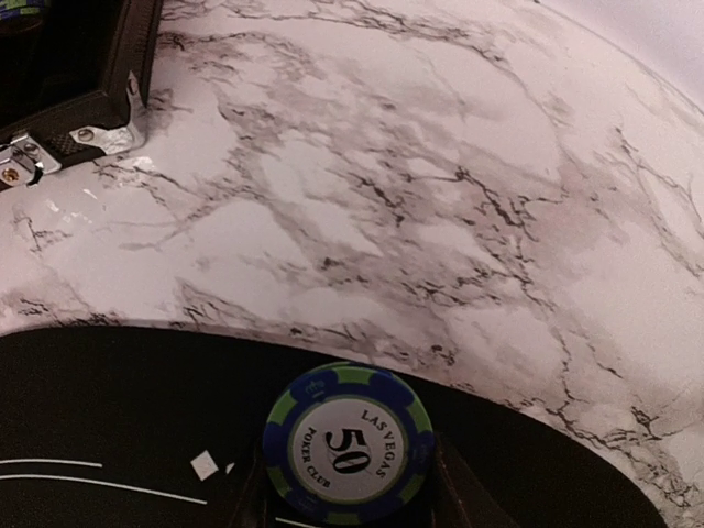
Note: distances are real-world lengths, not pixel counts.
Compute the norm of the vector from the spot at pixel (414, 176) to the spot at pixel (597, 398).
10.1 cm
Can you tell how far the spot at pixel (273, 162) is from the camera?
12.1 cm
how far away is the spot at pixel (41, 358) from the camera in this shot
9.7 cm
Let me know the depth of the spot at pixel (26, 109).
8.6 cm
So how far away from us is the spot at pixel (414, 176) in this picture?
12.3 cm
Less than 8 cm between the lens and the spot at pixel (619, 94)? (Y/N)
N
